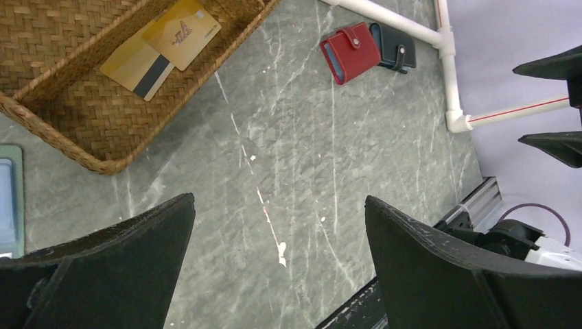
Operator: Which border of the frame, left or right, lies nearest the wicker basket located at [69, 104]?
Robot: left
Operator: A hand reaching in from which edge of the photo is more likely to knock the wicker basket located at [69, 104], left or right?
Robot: left
